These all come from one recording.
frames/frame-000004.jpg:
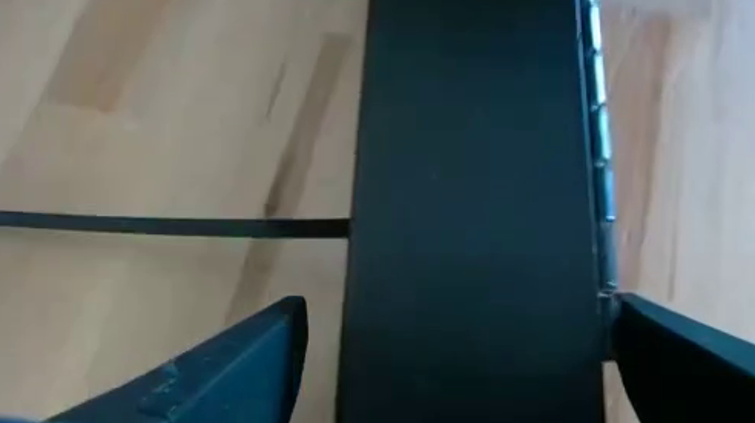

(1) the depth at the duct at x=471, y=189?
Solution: 0.106 m
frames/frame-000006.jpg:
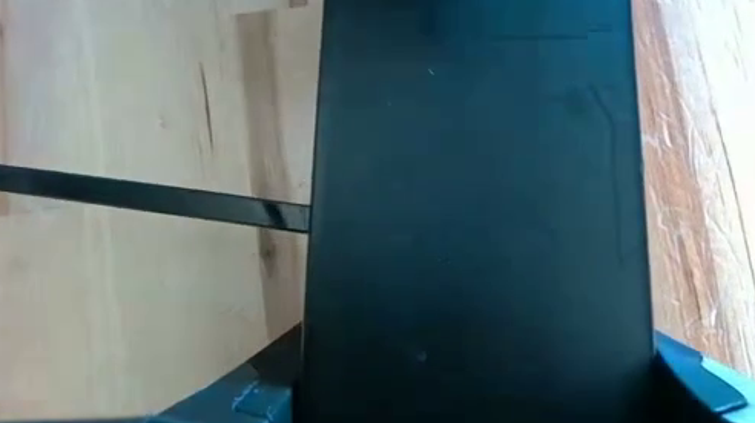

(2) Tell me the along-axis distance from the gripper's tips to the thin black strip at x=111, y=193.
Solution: 0.027 m
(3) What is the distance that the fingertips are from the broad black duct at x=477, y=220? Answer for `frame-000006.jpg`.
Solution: 0.043 m
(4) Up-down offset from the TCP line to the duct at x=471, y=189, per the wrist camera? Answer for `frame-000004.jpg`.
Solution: Up by 0.028 m
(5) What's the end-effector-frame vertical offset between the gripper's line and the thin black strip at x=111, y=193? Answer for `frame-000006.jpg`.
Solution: Up by 0.021 m
